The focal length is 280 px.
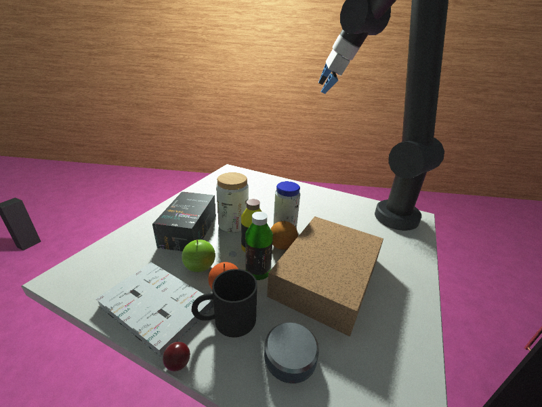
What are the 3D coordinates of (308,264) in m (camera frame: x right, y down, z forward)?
(0.074, 0.121, 0.550)

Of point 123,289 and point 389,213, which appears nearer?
point 123,289

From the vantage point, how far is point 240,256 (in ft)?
2.17

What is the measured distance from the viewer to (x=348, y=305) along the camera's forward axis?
18.47 inches

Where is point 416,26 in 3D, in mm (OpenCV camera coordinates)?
(324, -393, 623)

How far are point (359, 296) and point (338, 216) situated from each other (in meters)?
0.37

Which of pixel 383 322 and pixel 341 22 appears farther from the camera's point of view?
pixel 341 22

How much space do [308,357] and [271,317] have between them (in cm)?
11.4

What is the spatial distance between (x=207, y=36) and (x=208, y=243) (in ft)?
8.12

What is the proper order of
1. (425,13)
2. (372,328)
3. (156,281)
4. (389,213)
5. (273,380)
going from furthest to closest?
1. (389,213)
2. (425,13)
3. (156,281)
4. (372,328)
5. (273,380)

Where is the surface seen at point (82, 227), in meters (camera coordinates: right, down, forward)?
(-1.468, 0.187, 2.177)

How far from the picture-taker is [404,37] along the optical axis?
2341 mm

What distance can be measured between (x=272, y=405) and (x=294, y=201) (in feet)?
1.35

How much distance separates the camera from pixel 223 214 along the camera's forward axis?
71.1 cm

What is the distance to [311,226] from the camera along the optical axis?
2.179 feet

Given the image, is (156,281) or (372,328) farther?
(156,281)

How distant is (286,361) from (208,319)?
0.15 meters

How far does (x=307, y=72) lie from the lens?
100.21 inches

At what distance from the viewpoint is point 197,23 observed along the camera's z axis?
95.95 inches

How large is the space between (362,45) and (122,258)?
2.56 m

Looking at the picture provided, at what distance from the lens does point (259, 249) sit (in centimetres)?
55.7

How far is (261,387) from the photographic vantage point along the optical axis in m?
0.41

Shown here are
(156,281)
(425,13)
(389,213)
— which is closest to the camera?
(156,281)
